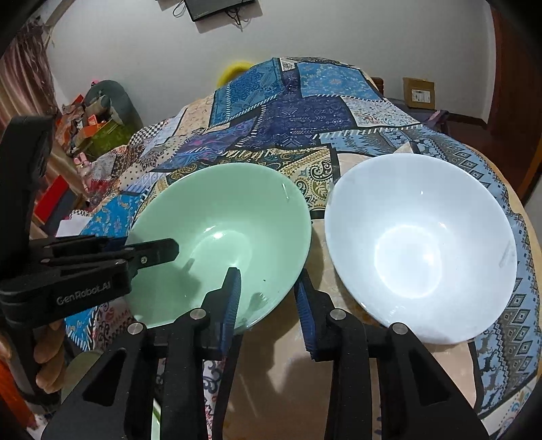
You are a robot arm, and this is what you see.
Question: Is the distance from the camera to pixel (256, 332) smaller than the distance from the camera to pixel (354, 133)? Return a boolean.
Answer: True

Question: closer to camera: pixel (171, 174) or pixel (338, 185)?
Answer: Pixel (338, 185)

Question: As seen in the photo, which lies farther from the camera: pixel (89, 289) or pixel (402, 157)?
Answer: Pixel (402, 157)

Question: I want to know how far pixel (340, 282) is from the camera.
Answer: 13 centimetres

Question: What's the distance between pixel (171, 174) and pixel (256, 332)?
Answer: 23 centimetres

